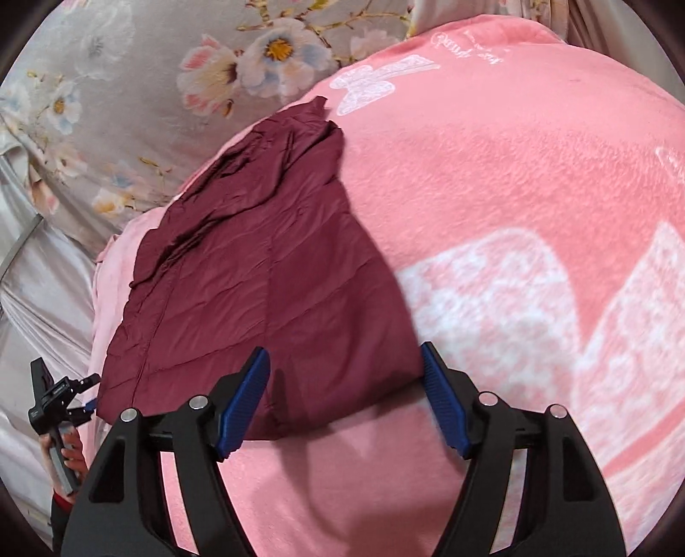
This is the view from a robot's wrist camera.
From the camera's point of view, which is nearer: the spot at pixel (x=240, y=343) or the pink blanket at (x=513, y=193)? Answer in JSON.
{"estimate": "pink blanket at (x=513, y=193)"}

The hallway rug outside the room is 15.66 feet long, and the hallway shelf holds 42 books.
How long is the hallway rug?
The hallway rug is 15.66 feet long.

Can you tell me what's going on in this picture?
Black grippers with blue pads are at the edges of a folded maroon garment lying on a pink patterned blanket, with a hand holding one of the grippers at the left.

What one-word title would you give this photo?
Laundry

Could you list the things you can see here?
There is a folded maroon quilted garment, a pink blanket with white patterns, floral fabric, black gripper jaws with blue pads, and a hand holding another gripper.

